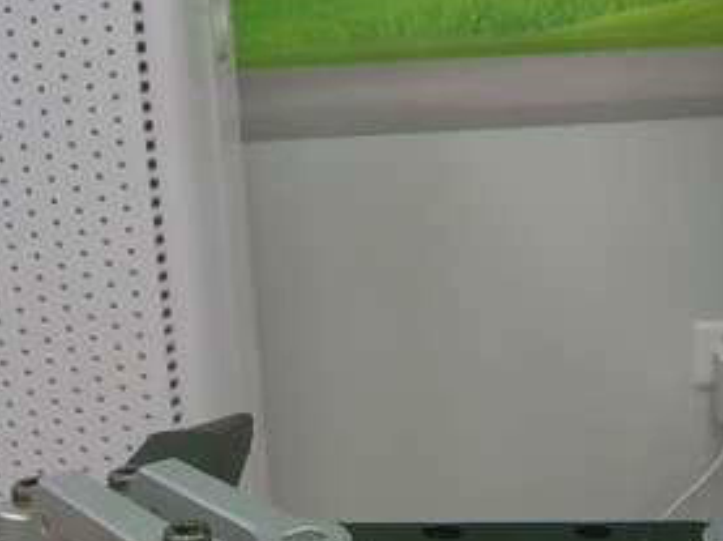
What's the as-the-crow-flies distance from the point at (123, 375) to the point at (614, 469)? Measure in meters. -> 0.748
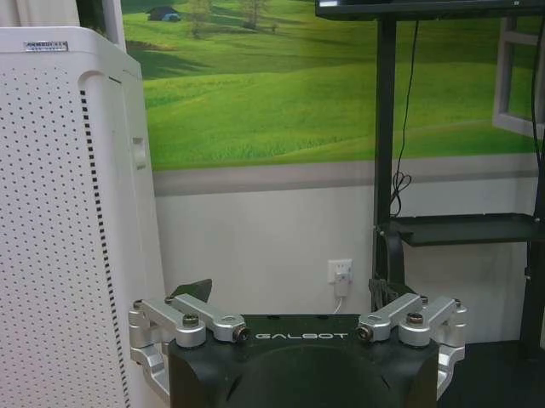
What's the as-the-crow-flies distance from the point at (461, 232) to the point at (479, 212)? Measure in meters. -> 0.318
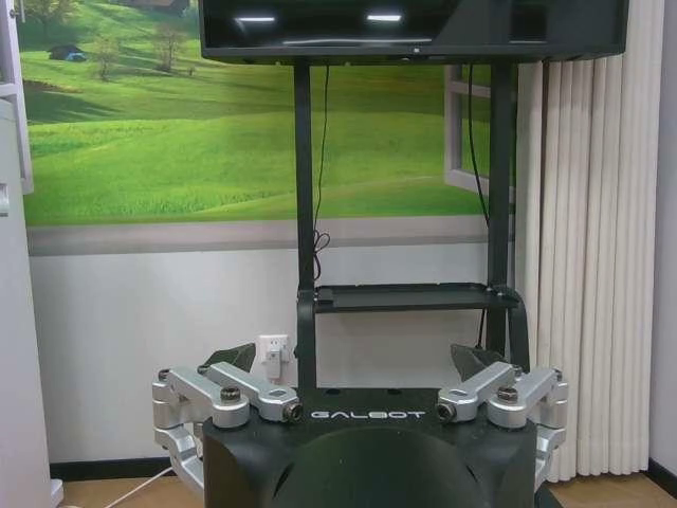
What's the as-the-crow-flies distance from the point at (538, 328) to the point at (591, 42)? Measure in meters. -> 0.709
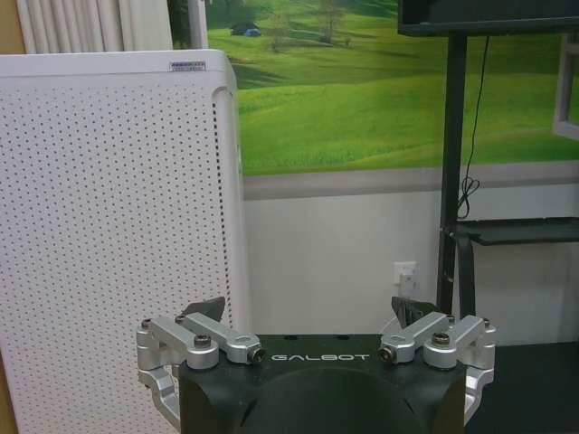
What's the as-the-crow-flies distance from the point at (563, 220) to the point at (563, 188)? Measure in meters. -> 0.139
